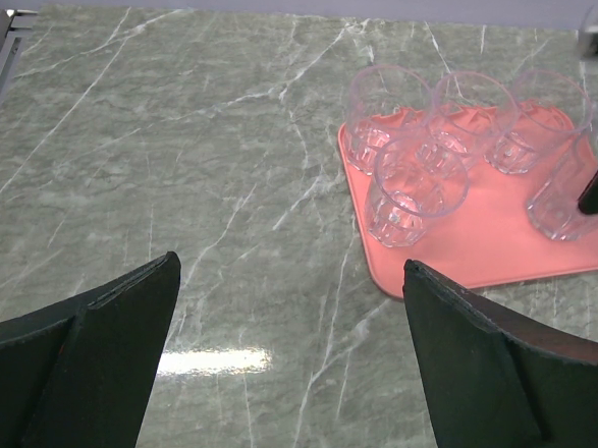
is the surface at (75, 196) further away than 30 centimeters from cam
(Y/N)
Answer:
Y
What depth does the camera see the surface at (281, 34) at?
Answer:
The depth is 54.2 centimeters.
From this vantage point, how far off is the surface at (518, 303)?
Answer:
Estimated at 39.4 centimeters.
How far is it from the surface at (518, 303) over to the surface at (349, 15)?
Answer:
I'd say 44.5 centimeters.
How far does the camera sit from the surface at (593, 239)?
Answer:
It's 42.8 centimeters away.
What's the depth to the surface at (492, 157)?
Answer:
I'd say 46.9 centimeters.
